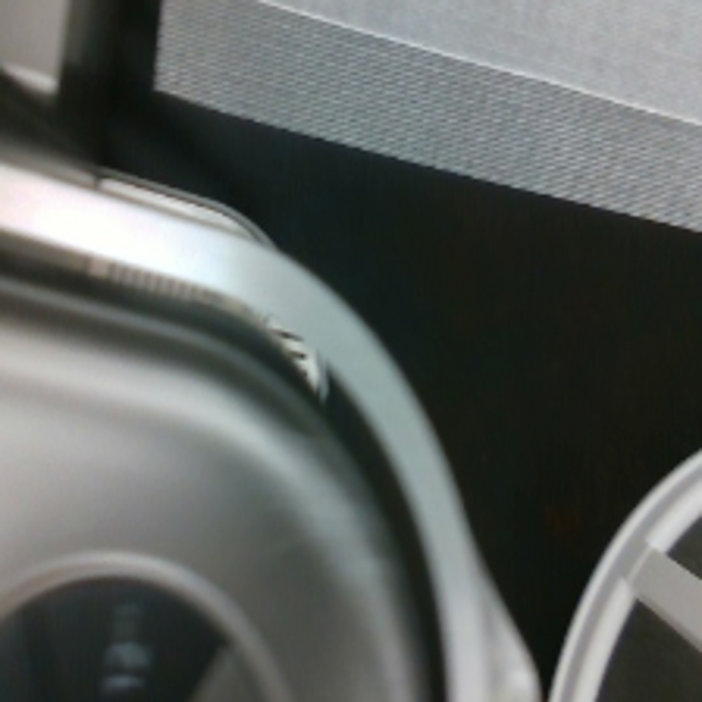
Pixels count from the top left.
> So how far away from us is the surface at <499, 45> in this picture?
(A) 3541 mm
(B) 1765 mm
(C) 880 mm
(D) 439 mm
D
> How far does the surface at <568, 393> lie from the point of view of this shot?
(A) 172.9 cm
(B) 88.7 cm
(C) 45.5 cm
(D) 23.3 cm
C
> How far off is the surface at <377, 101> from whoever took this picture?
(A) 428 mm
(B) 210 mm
A
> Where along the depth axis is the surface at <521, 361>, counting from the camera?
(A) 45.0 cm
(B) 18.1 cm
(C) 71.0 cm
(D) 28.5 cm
A
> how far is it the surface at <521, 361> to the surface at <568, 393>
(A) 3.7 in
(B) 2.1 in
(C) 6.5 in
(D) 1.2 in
D
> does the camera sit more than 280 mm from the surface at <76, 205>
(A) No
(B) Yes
A
